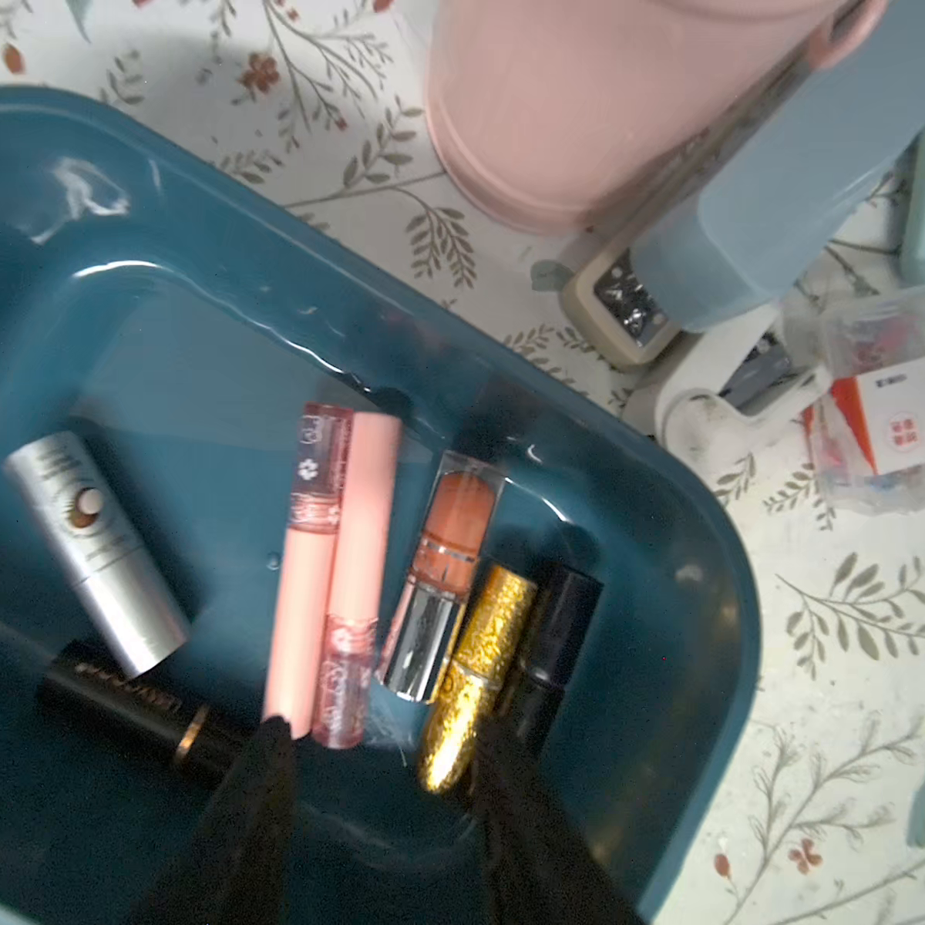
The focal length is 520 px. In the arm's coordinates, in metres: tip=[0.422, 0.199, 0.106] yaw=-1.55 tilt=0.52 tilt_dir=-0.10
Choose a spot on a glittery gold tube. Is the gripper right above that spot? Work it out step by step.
Glittery gold tube: pixel (468, 691)
Going straight down, the gripper lands at: (379, 630)
Error right in the picture ≈ 0.030 m
Error up in the picture ≈ -0.019 m
Picture right, in the arm's axes = (cos(yaw), sin(yaw)) = (cos(-1.55), sin(-1.55)) = (0.021, -1.000)
Picture up, in the arm's axes = (-sin(yaw), cos(yaw)) = (1.000, 0.021)
Move = error right × picture right + error up × picture up = 0.030 × (0.021, -1.000) + (-0.019) × (1.000, 0.021) = (-0.018, -0.030) m
Target = tip + move = (0.422, 0.199) + (-0.018, -0.030) = (0.404, 0.169) m
Length of the move = √((-0.018)² + (-0.030)²) = 0.035 m
Lined up (within 0.02 m)? 0.035 ≥ 0.02, so no
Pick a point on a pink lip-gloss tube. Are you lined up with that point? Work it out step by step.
Pink lip-gloss tube: pixel (344, 679)
Going straight down, the gripper lands at: (379, 630)
Error right in the picture ≈ -0.011 m
Error up in the picture ≈ -0.015 m
Picture right, in the arm's axes = (cos(yaw), sin(yaw)) = (cos(-1.55), sin(-1.55)) = (0.021, -1.000)
Picture up, in the arm's axes = (-sin(yaw), cos(yaw)) = (1.000, 0.021)
Move = error right × picture right + error up × picture up = -0.011 × (0.021, -1.000) + (-0.015) × (1.000, 0.021) = (-0.015, 0.011) m
Target = tip + move = (0.422, 0.199) + (-0.015, 0.011) = (0.407, 0.210) m
Length of the move = √((-0.015)² + 0.011²) = 0.019 m
Lined up (within 0.02 m)? 0.019 < 0.02, so yes
